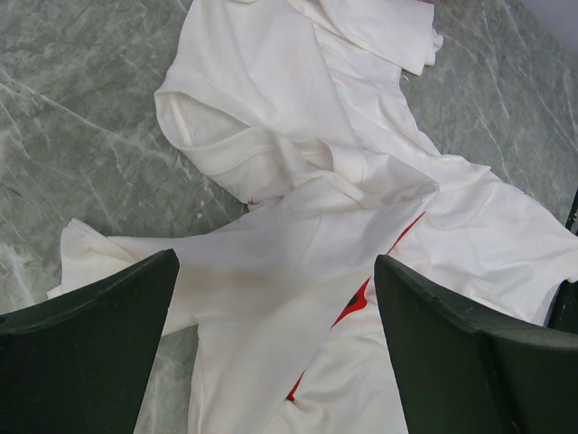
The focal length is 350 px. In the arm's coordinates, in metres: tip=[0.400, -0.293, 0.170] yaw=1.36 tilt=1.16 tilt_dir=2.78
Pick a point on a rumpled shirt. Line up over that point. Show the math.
Rumpled shirt: pixel (299, 136)
Spot straight below the gripper: (237, 277)
Error right in the image ~ 0.055 m
Error up in the image ~ 0.128 m
Image right, in the arm's axes = (cos(yaw), sin(yaw)) = (cos(1.36), sin(1.36)) = (0.209, 0.978)
Image up, in the arm's axes = (-sin(yaw), cos(yaw)) = (-0.978, 0.209)
Move = error right * image right + error up * image up = 0.055 * (0.209, 0.978) + 0.128 * (-0.978, 0.209) = (-0.114, 0.081) m
Goal = tip + move = (0.400, -0.293) + (-0.114, 0.081) = (0.286, -0.212) m
Length of the move = sqrt((-0.114)**2 + 0.081**2) = 0.140 m
Lined up before moving (within 0.02 m)? 0.140 >= 0.02, so no
